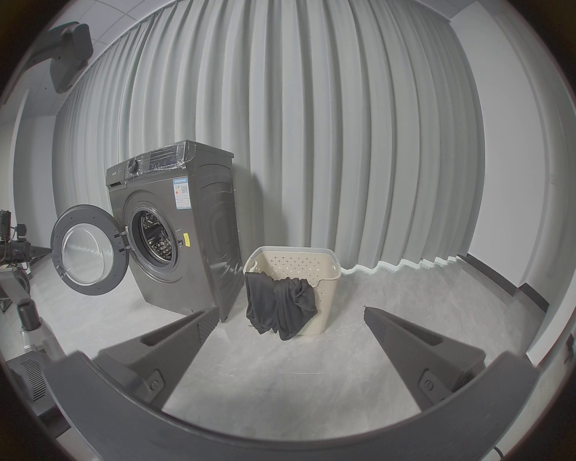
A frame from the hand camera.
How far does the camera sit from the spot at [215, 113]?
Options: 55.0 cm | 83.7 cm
83.7 cm
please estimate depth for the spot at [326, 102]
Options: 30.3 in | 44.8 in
30.3 in
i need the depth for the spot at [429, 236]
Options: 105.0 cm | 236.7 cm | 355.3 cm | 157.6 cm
105.0 cm
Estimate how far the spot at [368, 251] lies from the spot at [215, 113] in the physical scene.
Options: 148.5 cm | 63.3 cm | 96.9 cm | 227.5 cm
148.5 cm
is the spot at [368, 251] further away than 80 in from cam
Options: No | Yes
No
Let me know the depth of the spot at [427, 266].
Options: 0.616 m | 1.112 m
1.112 m
